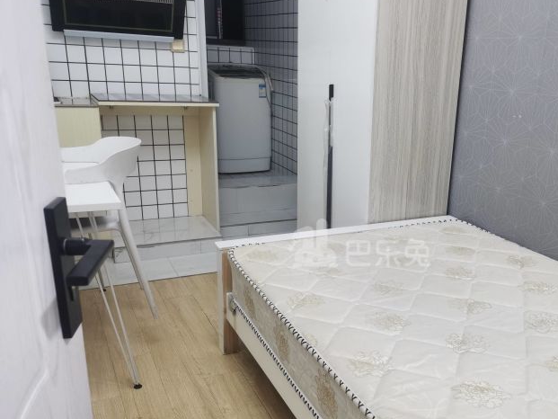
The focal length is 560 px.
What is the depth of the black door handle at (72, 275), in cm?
75.3
